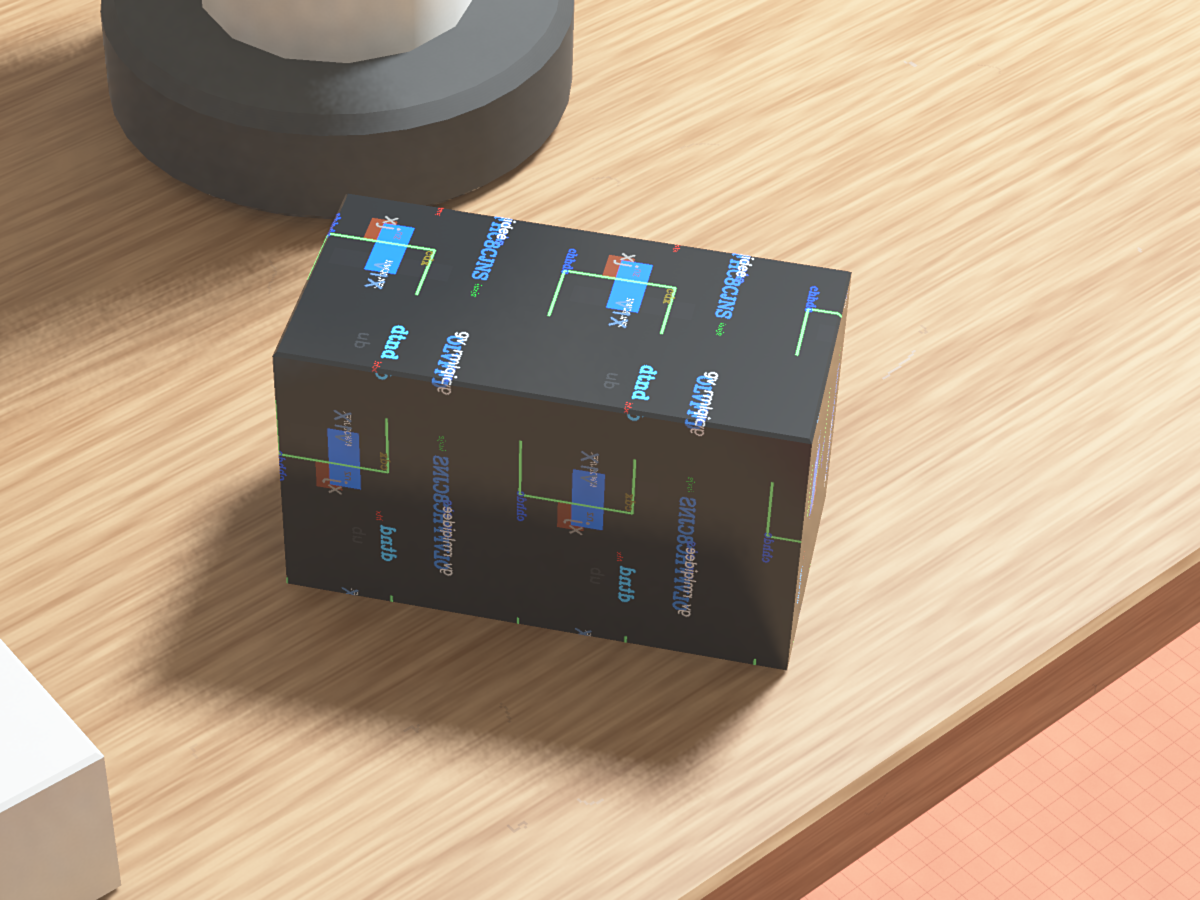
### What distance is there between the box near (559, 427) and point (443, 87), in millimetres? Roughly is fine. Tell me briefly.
Around 173 millimetres.

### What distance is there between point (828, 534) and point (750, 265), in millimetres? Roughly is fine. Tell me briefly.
Around 78 millimetres.

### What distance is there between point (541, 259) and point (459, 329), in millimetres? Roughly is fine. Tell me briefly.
Around 31 millimetres.

